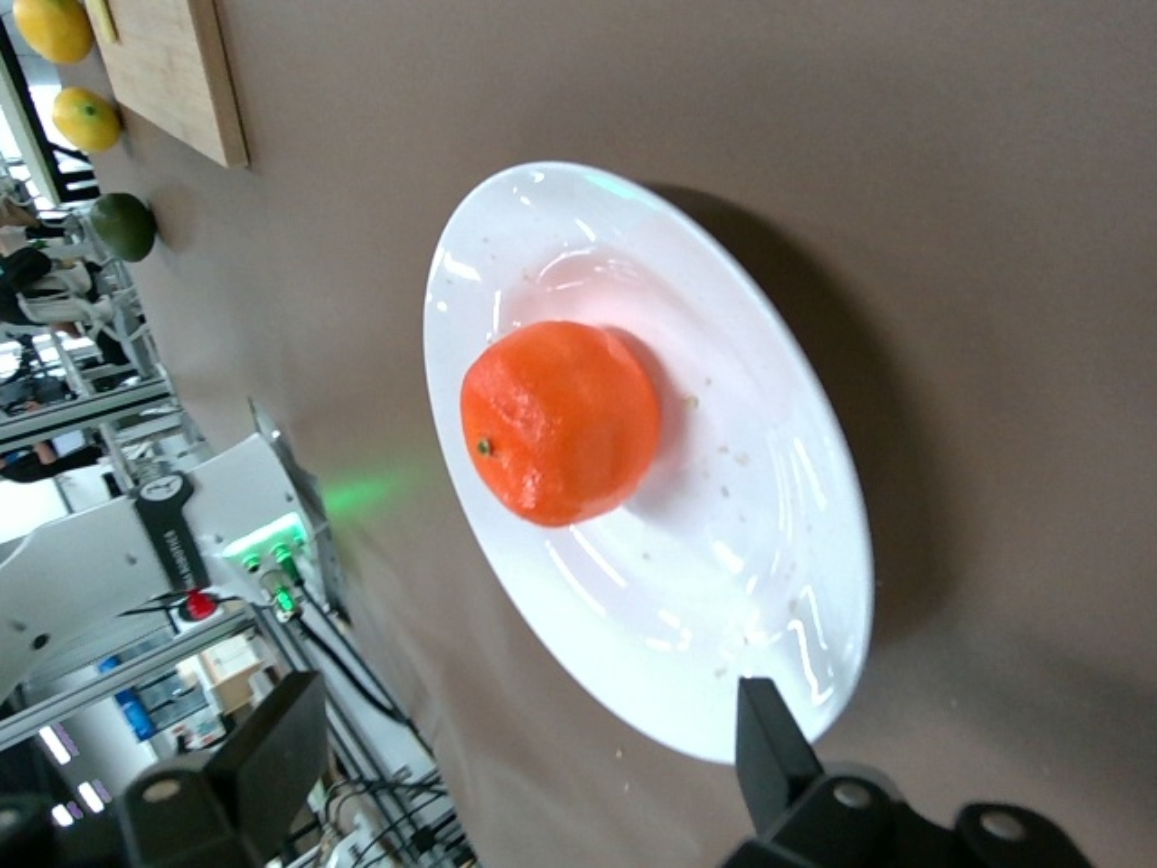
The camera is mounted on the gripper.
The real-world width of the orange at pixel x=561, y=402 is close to 6.9 cm.
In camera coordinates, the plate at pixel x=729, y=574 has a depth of 25.0 cm.
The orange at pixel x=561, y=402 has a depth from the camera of 22.3 cm.
